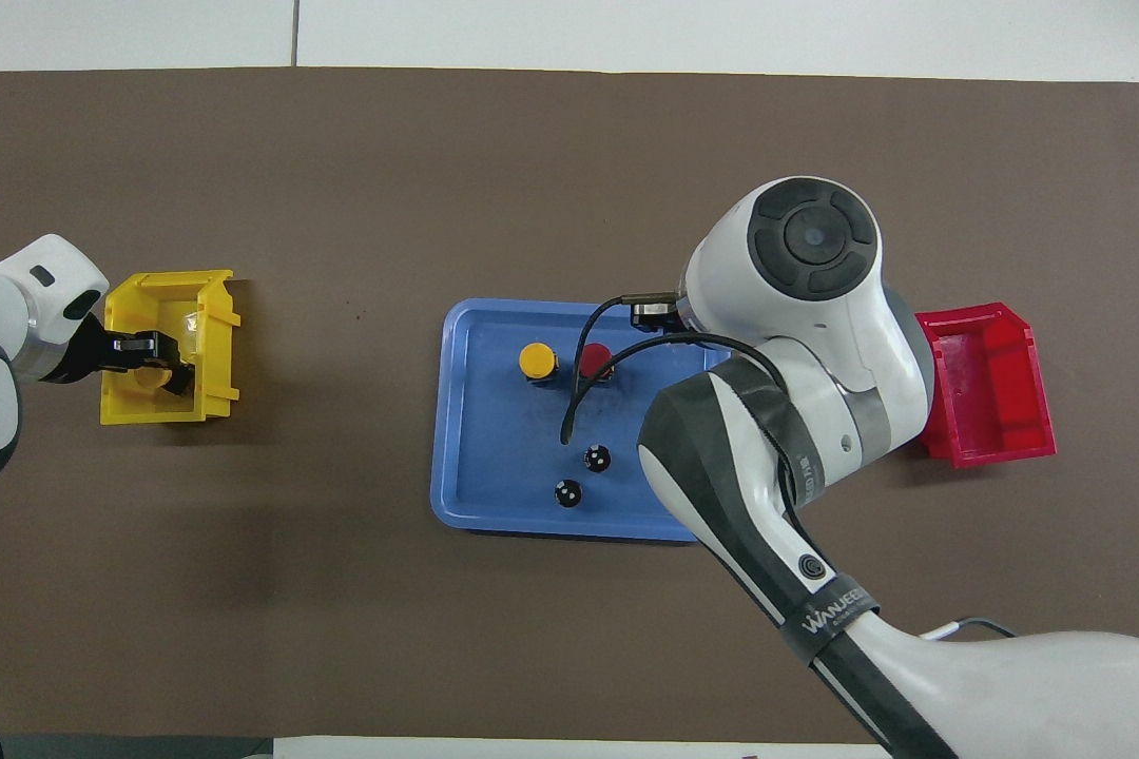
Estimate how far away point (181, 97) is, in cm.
89.3
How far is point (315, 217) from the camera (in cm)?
88.1
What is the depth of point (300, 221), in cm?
87.9
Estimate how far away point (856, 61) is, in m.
0.903
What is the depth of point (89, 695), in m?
0.813
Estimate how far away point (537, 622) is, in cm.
82.7
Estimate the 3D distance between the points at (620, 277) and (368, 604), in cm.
48.3
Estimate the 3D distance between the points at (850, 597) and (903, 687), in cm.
4.6
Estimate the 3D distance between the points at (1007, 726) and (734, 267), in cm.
25.2
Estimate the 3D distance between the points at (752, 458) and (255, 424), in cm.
65.6
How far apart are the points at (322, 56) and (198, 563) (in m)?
0.632
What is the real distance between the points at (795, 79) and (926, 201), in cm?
22.0
